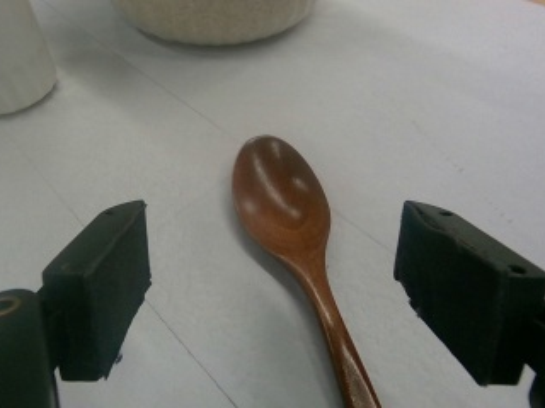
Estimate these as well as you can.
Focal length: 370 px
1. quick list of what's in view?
wooden spoon, two pale containers, black gripper fingers, white surface
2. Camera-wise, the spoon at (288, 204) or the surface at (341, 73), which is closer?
the spoon at (288, 204)
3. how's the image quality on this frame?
Usable but a bit soft and grainy, with soft, greyish lighting.
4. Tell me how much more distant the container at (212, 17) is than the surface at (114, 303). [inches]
6.1 inches
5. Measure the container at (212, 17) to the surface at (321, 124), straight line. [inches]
3.8 inches
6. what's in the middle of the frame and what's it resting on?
A brown wooden spoon is lying on a white surface with thin lines on it.
